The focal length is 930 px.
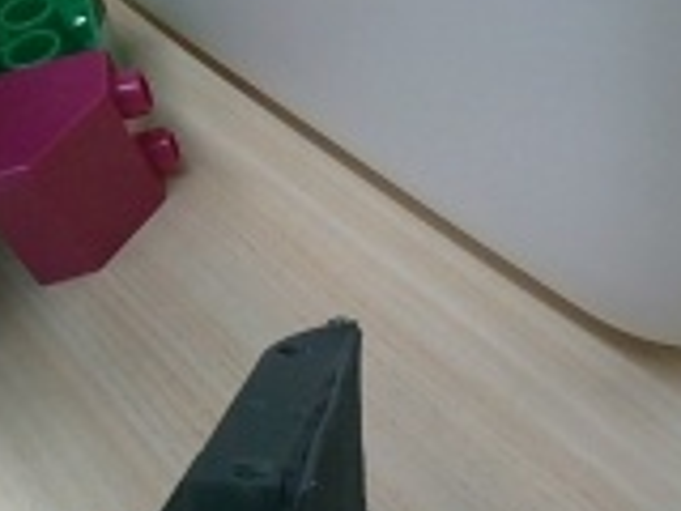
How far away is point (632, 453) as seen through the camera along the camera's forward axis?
15.3 centimetres

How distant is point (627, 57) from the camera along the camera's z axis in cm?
10.6

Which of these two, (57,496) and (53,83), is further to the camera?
(53,83)

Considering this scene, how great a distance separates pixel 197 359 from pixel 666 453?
9.2 cm

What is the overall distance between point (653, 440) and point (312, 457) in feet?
0.317

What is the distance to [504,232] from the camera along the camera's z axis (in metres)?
0.160

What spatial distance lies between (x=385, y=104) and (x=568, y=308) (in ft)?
0.169

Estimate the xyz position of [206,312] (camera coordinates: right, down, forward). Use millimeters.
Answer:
(-26, 12, 194)

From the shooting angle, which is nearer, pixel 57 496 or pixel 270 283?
pixel 57 496

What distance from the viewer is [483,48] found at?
0.419ft

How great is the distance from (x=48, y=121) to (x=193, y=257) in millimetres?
38

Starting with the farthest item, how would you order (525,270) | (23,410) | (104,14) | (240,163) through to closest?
1. (104,14)
2. (240,163)
3. (23,410)
4. (525,270)

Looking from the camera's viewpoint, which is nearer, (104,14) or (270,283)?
(270,283)

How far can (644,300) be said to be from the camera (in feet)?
0.465

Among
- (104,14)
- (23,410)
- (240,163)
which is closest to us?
(23,410)

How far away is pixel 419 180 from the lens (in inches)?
6.89

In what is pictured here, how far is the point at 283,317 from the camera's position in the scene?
0.189m

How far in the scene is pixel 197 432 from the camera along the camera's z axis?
0.176 metres

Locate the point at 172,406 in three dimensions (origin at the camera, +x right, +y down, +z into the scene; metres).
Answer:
(-0.031, 0.029, 0.181)

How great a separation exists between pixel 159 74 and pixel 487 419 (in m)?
0.132

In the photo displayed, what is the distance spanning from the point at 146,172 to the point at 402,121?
69mm

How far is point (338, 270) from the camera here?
19.3 cm

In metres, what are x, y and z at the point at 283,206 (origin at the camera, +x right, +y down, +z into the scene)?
(-0.012, -0.010, 0.208)
